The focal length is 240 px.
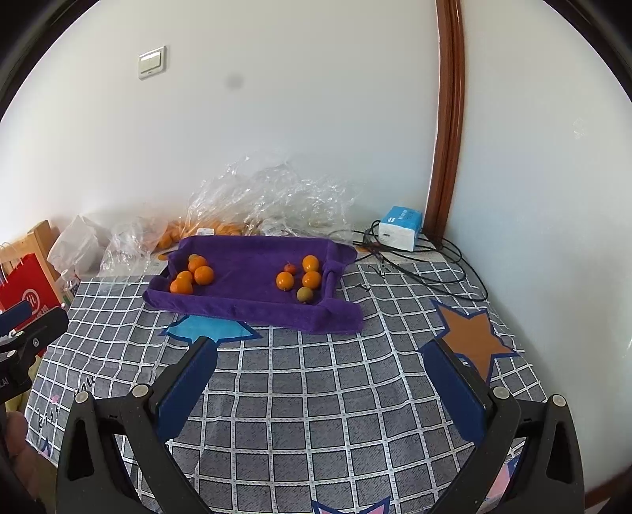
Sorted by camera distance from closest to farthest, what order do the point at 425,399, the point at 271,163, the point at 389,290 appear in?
the point at 425,399 < the point at 389,290 < the point at 271,163

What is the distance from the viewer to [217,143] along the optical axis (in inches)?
20.75

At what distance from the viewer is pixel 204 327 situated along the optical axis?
13.80 inches

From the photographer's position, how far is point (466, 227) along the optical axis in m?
0.557

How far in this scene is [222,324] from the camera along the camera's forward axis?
358mm

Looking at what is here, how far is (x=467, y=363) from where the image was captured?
0.289 m

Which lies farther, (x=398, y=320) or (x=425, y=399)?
(x=398, y=320)

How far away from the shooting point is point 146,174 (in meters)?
0.529

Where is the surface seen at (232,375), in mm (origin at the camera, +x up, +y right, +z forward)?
(-141, -116, 285)

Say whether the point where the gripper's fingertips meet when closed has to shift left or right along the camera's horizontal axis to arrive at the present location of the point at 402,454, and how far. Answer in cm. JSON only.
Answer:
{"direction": "right", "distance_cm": 8.8}

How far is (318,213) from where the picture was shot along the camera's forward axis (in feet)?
1.941

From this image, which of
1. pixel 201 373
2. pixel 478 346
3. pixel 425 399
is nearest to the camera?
pixel 201 373

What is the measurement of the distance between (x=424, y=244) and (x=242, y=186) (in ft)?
1.604

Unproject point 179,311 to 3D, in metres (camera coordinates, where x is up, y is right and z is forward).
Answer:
(-0.073, -0.243, 0.364)

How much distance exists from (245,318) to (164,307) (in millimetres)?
159

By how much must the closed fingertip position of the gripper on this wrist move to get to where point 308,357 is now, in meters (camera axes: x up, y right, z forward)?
(-0.084, -0.017, 0.186)

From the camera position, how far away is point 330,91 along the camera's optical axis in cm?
48.8

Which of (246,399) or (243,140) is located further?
(243,140)

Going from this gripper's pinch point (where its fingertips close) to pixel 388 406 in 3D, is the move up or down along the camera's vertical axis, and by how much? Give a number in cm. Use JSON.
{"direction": "down", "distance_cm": 12.7}

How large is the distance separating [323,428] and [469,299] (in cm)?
35.8

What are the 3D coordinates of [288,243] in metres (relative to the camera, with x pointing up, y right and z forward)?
(0.053, -0.066, 0.512)

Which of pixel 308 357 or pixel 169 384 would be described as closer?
pixel 169 384

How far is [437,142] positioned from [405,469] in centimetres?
73.0

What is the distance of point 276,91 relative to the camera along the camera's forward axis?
1.558 ft

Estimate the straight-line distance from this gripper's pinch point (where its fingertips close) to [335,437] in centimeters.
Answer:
17.9

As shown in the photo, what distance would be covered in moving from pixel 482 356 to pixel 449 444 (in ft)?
0.517

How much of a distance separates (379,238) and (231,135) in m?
0.455
